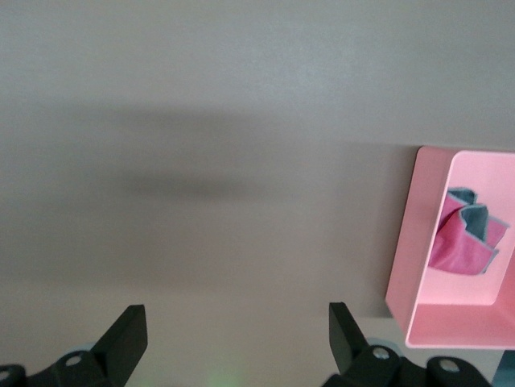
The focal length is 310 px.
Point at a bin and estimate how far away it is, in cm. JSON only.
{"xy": [406, 266], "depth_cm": 51.3}
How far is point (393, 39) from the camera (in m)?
0.451
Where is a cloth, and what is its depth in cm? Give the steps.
Location: (463, 241)
Edges: (460, 274), (478, 203)
Size in the image = √((478 - 460)² + (274 - 203)²) = 73 px
Actual size ≈ 13.1 cm
Distance = focal length · actual size / size in the image = 310 · 13.1 / 73 = 55.6 cm
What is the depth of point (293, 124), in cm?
48.2
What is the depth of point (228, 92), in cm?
46.3
